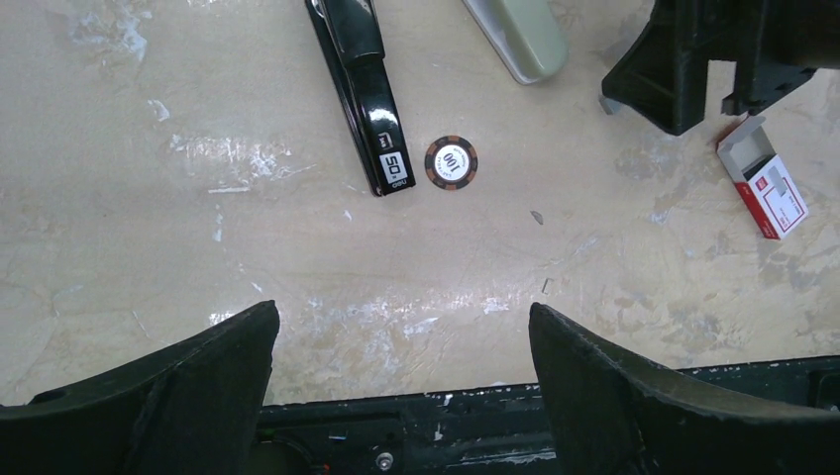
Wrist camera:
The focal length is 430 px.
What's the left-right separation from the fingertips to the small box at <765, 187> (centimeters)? Right: 29.8 cm.
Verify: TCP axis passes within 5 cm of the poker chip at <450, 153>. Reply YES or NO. NO.
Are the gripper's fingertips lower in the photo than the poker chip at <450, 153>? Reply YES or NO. YES.
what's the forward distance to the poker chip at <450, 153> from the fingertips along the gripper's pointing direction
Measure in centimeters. 17.6 cm.
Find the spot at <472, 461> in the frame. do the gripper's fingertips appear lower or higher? Higher.
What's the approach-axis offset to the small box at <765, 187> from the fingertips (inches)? 7.6 in.
